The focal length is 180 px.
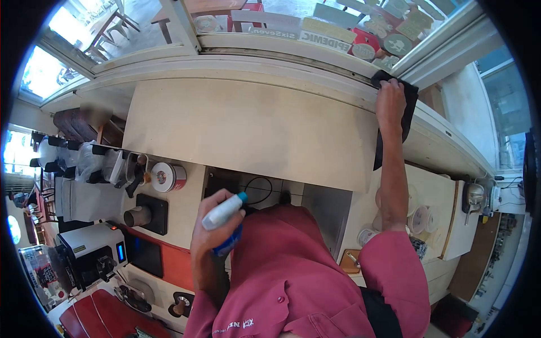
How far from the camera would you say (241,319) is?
18.5 centimetres

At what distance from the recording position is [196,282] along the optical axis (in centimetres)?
30.1

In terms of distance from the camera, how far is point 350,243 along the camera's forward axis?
0.605 metres

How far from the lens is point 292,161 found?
1.457ft

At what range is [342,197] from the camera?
668mm

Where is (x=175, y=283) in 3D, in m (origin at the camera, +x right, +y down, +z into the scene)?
(-0.403, 0.472, 0.546)

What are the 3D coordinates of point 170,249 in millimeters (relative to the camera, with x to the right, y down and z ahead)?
(-382, 295, 539)

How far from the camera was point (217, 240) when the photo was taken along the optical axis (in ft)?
0.910

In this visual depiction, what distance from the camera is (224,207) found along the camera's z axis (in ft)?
0.955

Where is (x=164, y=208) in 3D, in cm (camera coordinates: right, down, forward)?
(-37.4, 12.8, 52.0)

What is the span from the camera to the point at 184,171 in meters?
0.536

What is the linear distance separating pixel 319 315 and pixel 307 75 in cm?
50.8

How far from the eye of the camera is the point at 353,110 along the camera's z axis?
1.433 ft
